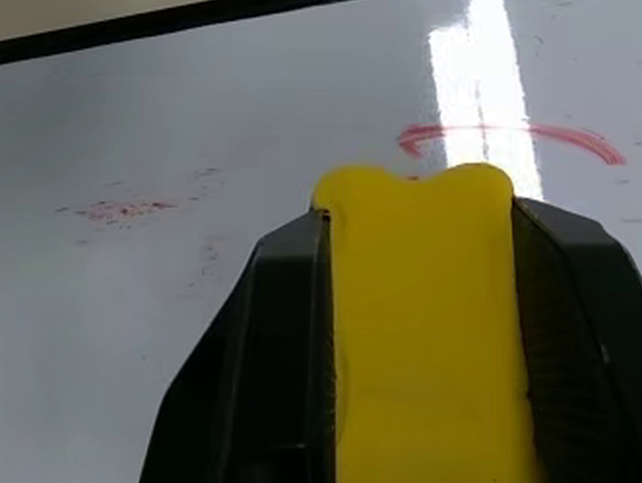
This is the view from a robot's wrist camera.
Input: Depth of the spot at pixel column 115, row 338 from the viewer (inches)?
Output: 5.0
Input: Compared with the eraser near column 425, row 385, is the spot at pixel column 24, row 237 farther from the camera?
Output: yes
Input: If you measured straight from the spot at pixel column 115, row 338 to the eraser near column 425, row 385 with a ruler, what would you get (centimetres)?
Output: 6.1
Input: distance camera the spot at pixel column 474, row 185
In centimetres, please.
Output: 9.8
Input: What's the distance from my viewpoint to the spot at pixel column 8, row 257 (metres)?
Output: 0.131
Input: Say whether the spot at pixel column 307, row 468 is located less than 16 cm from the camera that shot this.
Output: yes
